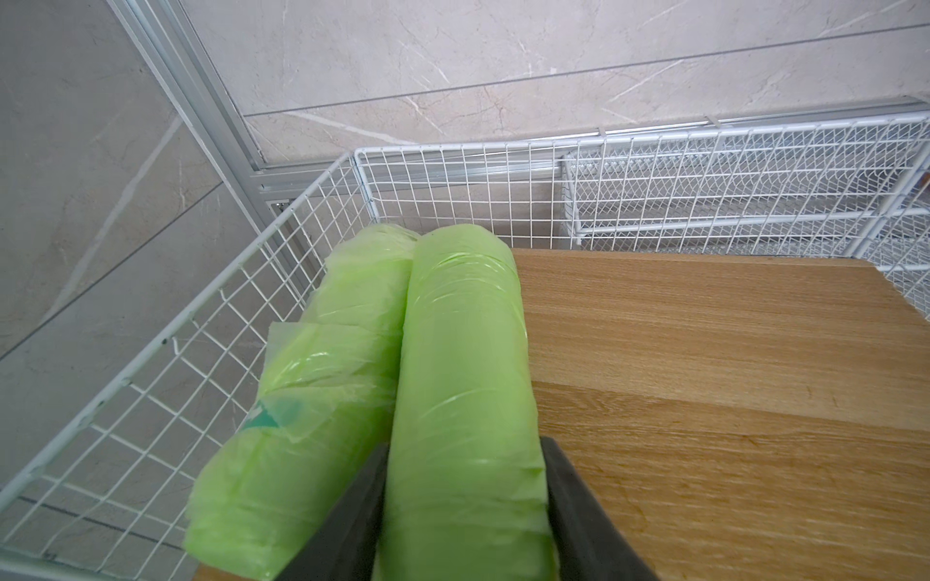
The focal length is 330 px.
Prompt: How far is the green roll at column 276, row 477 laterally from where the fingertips are?
A: left by 5 centimeters B: right by 5 centimeters
Response: A: left by 5 centimeters

Prompt: How far into the scene is the green roll at column 276, row 477, counting from the camera?
A: 17 centimeters B: 9 centimeters C: 34 centimeters
Response: B: 9 centimeters

